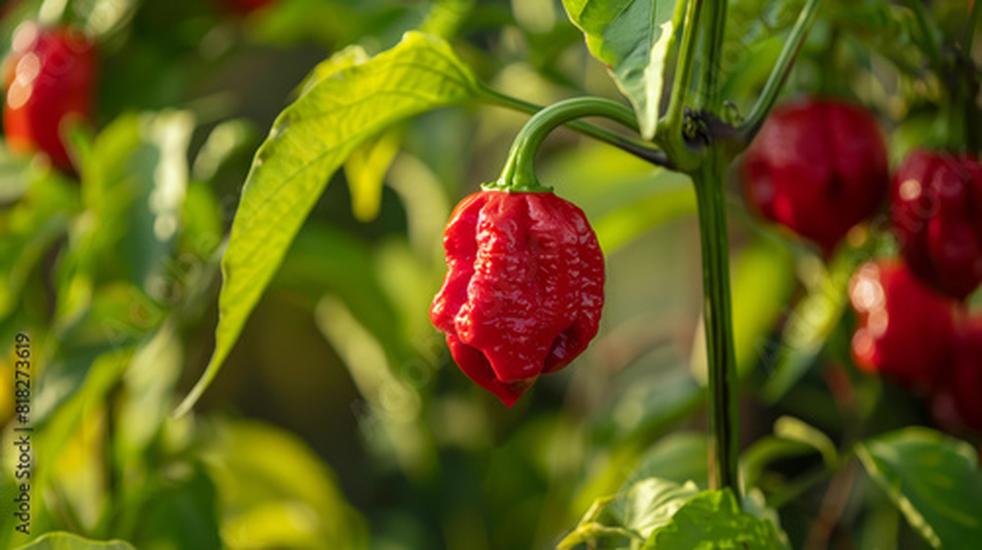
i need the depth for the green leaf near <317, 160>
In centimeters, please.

39

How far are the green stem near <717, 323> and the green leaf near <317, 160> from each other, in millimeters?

99

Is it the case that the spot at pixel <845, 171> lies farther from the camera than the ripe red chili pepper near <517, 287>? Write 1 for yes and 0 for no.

1

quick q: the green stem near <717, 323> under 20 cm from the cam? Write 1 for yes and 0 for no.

0

